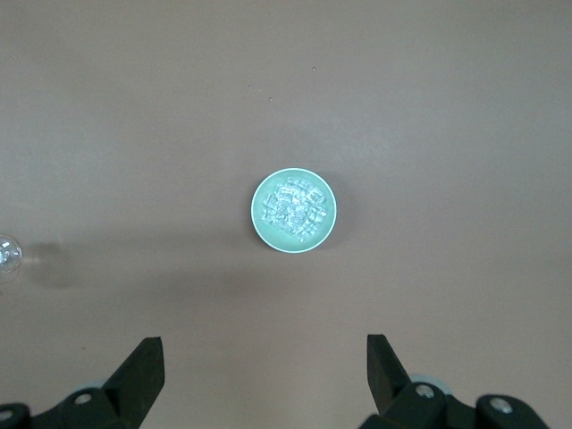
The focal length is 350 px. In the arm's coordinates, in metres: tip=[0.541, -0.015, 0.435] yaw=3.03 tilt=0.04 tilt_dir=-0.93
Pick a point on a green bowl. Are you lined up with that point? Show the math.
Green bowl: at (273, 236)
Going straight down, the gripper lands at: (286, 230)
Offset right in the picture ≈ -0.022 m
Offset up in the picture ≈ -0.009 m
Picture right, in the arm's axes = (cos(yaw), sin(yaw)) = (cos(3.03), sin(3.03)) = (-0.994, 0.111)
Picture up, in the arm's axes = (-sin(yaw), cos(yaw)) = (-0.111, -0.994)
Move = offset right * picture right + offset up * picture up = -0.022 * (-0.994, 0.111) + (-0.009) * (-0.111, -0.994) = (0.023, 0.007) m
Target = tip + move = (0.541, -0.015) + (0.023, 0.007) = (0.564, -0.008) m
Distance to move = sqrt(0.023^2 + 0.007^2) = 0.024 m
Lined up (within 0.02 m)? 0.024 >= 0.02, so no
